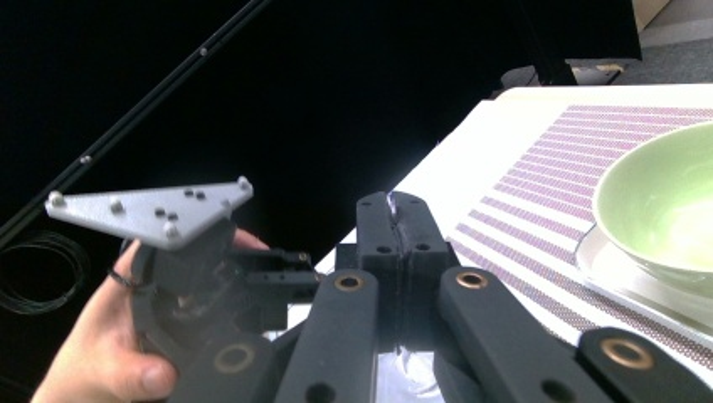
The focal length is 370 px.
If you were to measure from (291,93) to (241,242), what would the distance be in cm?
105.1

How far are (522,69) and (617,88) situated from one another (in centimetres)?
130.9

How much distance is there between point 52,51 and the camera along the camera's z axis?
0.94m

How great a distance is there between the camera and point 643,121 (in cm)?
36.8

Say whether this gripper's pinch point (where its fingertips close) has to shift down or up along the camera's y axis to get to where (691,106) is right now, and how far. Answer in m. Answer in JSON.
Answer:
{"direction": "up", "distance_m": 0.100}

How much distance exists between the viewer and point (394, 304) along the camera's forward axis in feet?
0.27

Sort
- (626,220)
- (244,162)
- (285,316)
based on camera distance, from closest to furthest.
(285,316)
(626,220)
(244,162)

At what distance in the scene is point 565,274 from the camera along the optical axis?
0.31 metres

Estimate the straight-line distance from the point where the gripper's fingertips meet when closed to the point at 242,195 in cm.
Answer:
11.3

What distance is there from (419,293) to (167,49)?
119.2 centimetres

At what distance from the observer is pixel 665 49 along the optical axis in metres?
1.39

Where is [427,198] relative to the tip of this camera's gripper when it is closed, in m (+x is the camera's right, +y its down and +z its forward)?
(0.094, -0.011, 0.401)

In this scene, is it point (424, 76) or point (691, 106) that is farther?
point (424, 76)

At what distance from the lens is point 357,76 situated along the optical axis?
1297 millimetres

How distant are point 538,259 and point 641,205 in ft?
0.30

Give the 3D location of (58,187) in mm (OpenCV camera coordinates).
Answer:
(-837, -38, 1019)

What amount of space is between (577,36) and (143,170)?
1549mm

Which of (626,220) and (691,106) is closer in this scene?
(626,220)

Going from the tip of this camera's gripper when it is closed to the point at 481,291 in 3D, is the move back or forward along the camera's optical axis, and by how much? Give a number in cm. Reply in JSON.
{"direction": "back", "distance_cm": 4.4}

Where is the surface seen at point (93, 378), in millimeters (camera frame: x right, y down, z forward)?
(-141, 96, 196)

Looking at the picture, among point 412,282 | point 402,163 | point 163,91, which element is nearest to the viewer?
point 412,282

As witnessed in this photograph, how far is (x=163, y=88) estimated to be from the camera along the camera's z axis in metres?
1.06

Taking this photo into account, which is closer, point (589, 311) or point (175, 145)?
point (589, 311)

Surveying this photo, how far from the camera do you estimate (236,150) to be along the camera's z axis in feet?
3.89

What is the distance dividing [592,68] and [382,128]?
3.117 feet

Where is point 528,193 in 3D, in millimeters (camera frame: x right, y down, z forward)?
(190, -7, 397)

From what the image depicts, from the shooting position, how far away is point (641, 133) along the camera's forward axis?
35.7 centimetres
